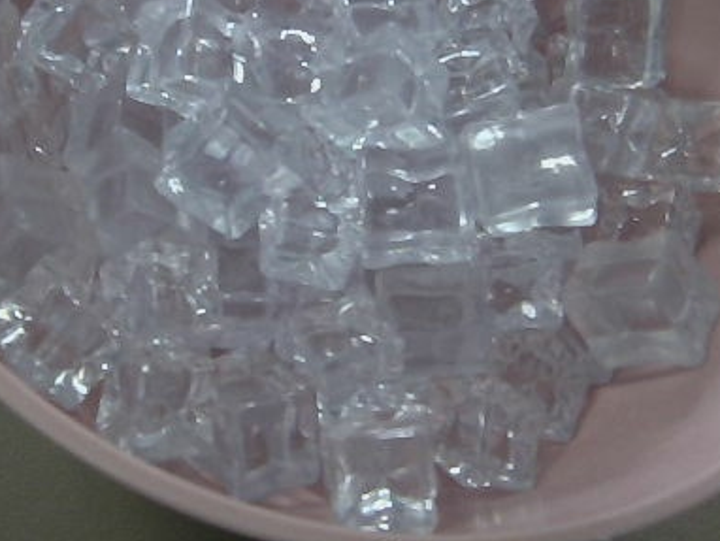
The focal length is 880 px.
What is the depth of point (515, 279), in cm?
18.9
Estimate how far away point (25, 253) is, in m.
0.167
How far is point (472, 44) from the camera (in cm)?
20.9
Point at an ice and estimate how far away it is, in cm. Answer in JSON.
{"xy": [645, 304], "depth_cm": 18.4}
